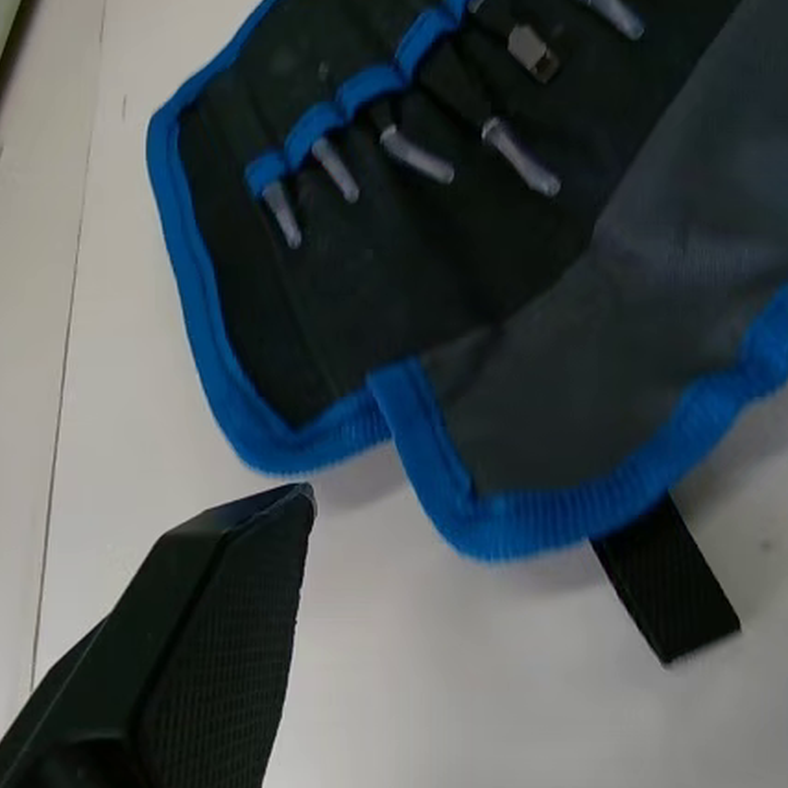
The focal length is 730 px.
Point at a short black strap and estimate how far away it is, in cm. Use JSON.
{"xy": [667, 585], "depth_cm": 11.8}
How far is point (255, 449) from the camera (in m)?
0.161
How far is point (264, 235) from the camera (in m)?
0.191
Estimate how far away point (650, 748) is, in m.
0.115
